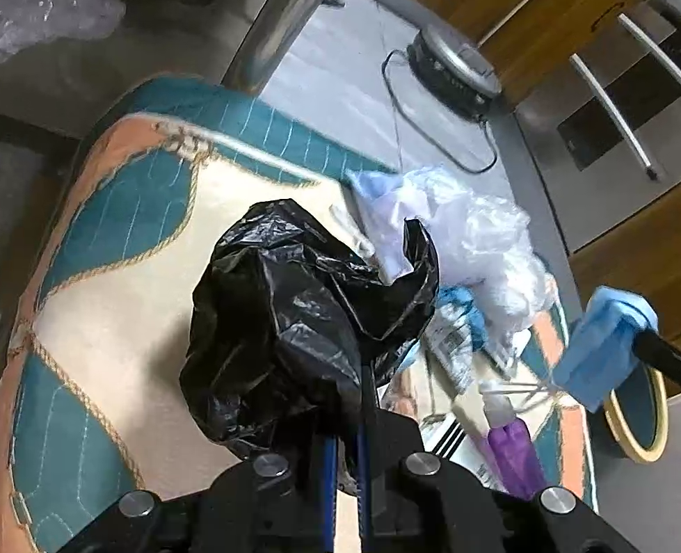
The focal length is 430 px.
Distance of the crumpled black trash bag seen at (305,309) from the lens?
11.7 centimetres
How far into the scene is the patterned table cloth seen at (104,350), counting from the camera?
19.2 centimetres
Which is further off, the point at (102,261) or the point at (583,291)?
The point at (583,291)
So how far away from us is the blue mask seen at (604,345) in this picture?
22.4 centimetres
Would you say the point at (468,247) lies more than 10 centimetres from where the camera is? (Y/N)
Y
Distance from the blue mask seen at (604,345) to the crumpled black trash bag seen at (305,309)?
20.5 centimetres
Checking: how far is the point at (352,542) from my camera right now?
21.3 centimetres
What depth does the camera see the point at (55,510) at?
13.9 centimetres
